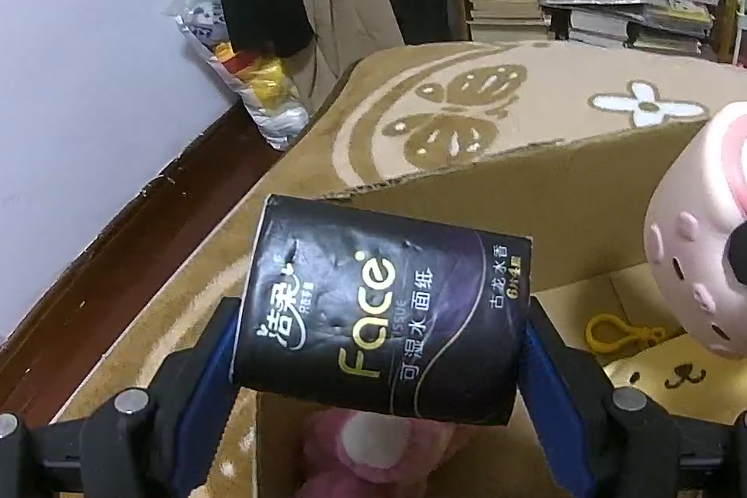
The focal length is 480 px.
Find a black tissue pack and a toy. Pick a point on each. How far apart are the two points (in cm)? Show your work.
Black tissue pack: pixel (386, 312), depth ≈ 9.8 cm
Toy: pixel (707, 232), depth ≈ 10.8 cm
Gap across the image ≈ 9.0 cm
Depth gap = 10.8 - 9.8 = 1.0 cm
Total distance = √(gap across the image² + depth gap²) = √(9.0² + 1.0²) = 9.1 cm
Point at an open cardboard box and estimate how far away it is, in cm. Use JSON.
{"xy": [540, 173], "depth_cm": 20.3}
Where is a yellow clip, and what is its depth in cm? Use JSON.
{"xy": [610, 335], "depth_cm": 23.2}
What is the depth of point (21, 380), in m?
0.77
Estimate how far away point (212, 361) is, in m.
0.09
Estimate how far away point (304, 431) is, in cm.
15.6
